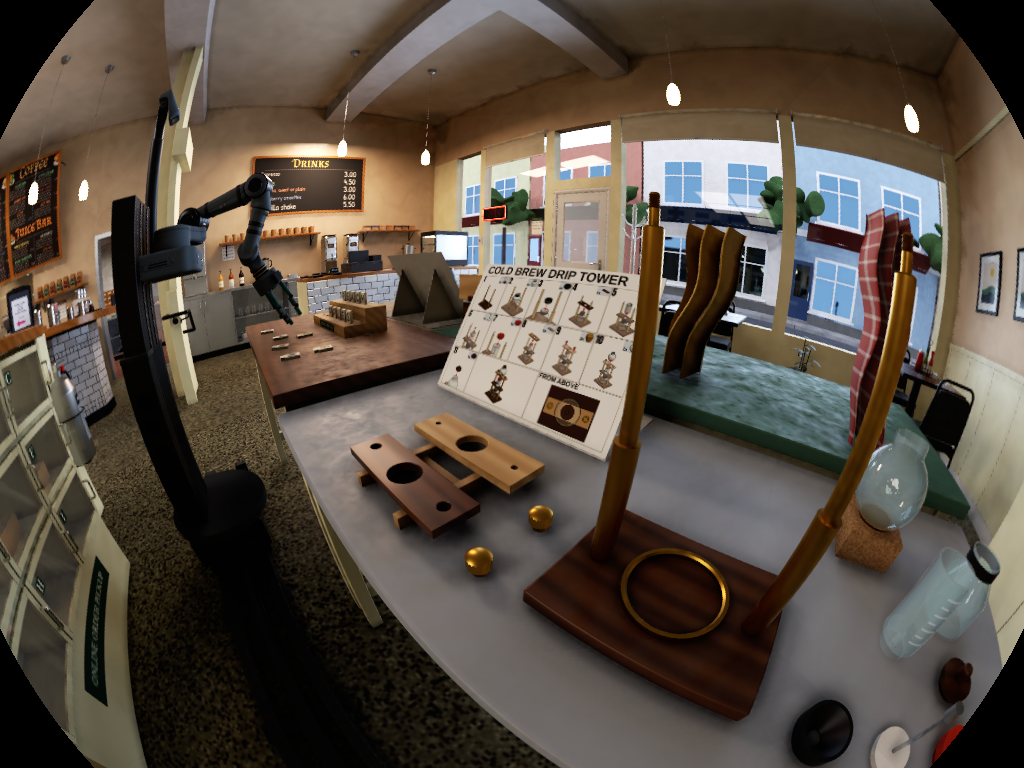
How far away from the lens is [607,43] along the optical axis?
96.91 inches

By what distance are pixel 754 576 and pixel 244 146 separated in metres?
6.557

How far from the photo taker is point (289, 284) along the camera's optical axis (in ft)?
13.615

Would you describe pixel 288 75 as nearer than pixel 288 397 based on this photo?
No

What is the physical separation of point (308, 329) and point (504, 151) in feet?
16.120

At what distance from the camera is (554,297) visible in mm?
617

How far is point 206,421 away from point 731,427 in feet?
10.290

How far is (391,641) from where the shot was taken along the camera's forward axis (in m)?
0.785

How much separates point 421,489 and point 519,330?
37.5cm

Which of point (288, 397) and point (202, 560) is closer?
point (288, 397)

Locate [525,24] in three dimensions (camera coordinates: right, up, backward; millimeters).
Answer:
(137, 3648, -2086)

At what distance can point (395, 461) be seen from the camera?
418mm

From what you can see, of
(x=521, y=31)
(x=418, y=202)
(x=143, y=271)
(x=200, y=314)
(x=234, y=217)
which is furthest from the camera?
(x=418, y=202)

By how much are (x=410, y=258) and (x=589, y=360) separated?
98.4 cm

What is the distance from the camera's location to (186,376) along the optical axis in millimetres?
2091

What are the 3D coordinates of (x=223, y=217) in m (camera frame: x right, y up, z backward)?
(-4.370, 2.522, -3.430)

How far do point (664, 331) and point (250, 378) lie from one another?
12.435 feet

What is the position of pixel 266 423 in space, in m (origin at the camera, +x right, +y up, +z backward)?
(-1.757, -0.283, -2.001)

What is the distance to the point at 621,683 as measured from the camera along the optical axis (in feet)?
0.593

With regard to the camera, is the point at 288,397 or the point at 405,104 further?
the point at 405,104

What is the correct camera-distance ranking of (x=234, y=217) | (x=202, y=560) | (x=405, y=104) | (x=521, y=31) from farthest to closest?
(x=405, y=104) > (x=234, y=217) > (x=521, y=31) > (x=202, y=560)

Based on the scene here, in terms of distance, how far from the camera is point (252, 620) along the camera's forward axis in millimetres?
713

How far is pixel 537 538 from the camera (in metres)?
0.342
